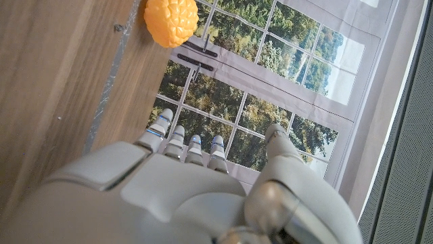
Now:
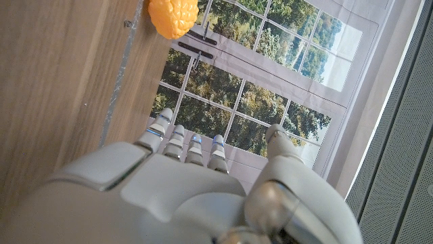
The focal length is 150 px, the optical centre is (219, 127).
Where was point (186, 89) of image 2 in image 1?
[185, 102]
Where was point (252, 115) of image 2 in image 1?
[254, 129]
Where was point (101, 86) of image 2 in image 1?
[82, 96]
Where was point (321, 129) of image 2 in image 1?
[328, 144]
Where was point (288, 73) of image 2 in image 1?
[291, 86]
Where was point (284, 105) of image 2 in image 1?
[288, 119]
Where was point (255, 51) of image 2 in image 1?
[257, 63]
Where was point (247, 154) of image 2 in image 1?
[250, 171]
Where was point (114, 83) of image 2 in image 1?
[101, 94]
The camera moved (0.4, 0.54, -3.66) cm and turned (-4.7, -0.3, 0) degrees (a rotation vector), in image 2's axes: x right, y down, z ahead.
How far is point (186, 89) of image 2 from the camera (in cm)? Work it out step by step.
In image 1: (185, 102)
Lens distortion: small
With the camera's turn undone = (185, 102) rotated by (4.7, 0.3, 0) degrees = (185, 89)
Shift in x = 185 − 186 = -1 px, too small to triangulate
Estimated depth ≈ 53.0 cm
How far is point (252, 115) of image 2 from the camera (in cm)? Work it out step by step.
In image 1: (254, 129)
Lens distortion: small
With the camera's turn undone = (254, 129) rotated by (4.7, 0.3, 0) degrees = (255, 117)
Shift in x = 255 − 252 = 3 px, too small to triangulate
Estimated depth ≈ 57.0 cm
